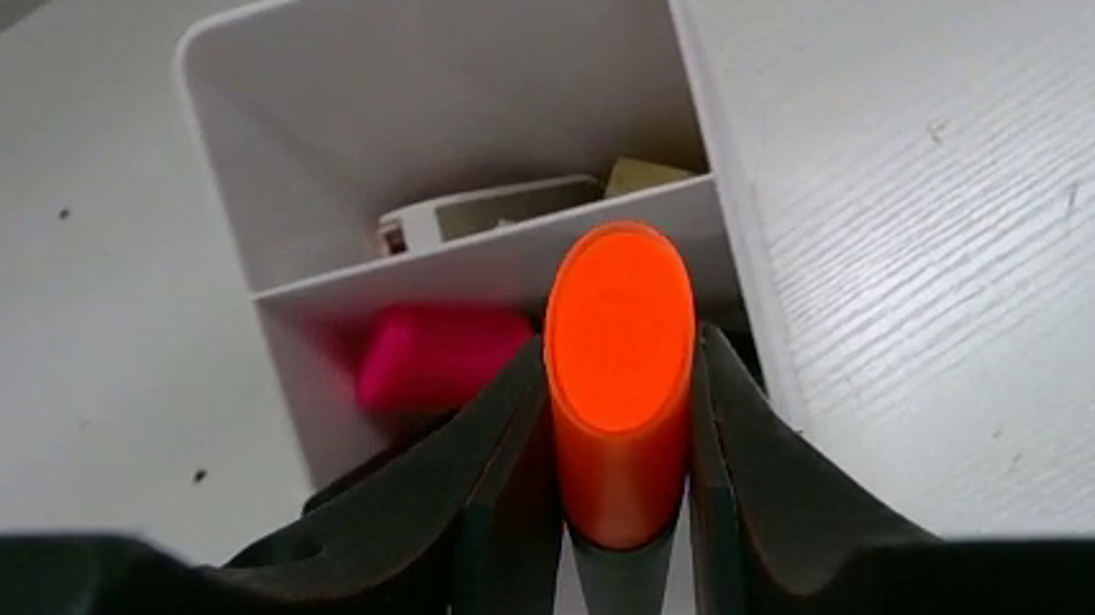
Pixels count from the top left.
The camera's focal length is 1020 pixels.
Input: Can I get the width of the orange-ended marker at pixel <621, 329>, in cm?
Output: 1.6 cm
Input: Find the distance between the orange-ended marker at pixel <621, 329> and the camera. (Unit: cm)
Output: 11.7 cm
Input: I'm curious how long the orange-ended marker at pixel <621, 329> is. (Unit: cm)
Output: 4.2 cm
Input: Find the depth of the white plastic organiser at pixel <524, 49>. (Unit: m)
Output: 0.213 m
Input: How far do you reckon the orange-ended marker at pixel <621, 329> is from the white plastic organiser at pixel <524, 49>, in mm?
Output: 111 mm
